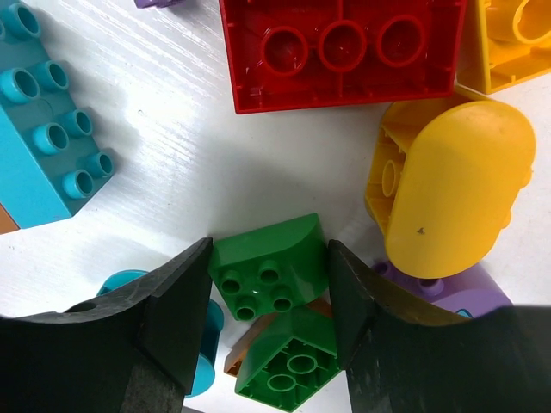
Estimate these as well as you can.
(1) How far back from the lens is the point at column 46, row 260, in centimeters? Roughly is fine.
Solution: It's about 15 centimeters away.
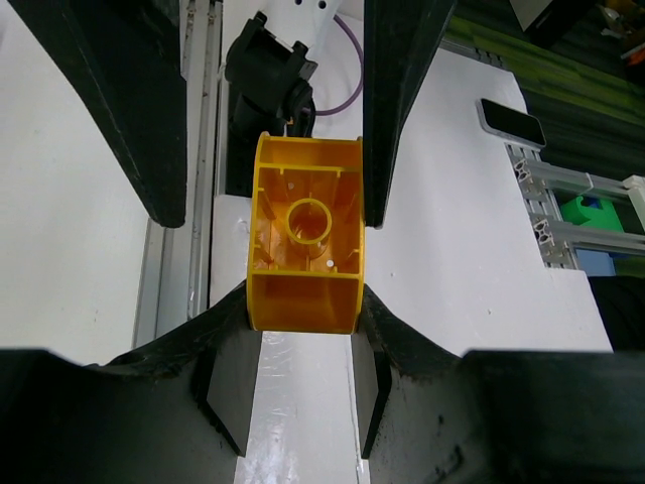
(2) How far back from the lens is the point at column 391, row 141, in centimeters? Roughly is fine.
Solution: It's about 10 centimeters away.
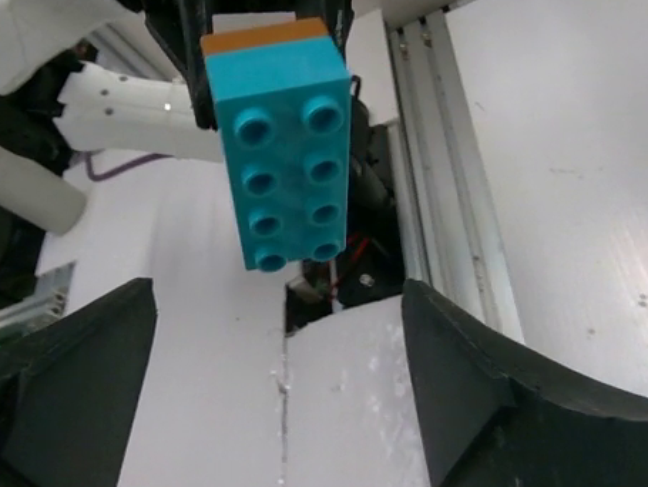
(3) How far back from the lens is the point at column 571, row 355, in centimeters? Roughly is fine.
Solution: It's about 41 centimeters away.
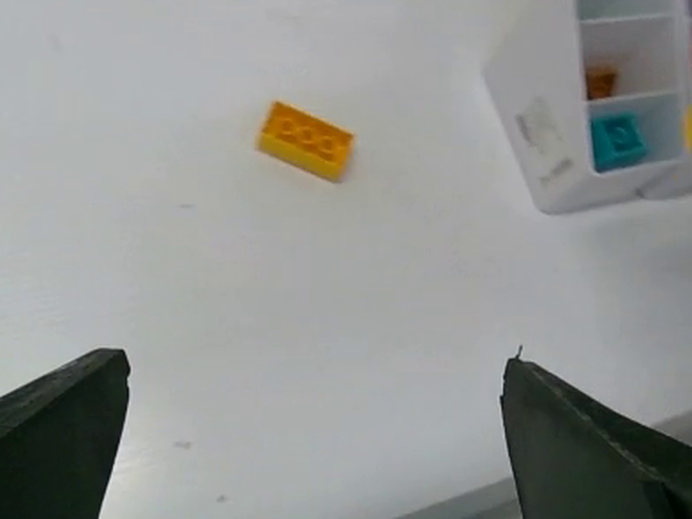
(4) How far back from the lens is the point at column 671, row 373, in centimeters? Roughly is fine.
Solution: It's about 54 centimeters away.
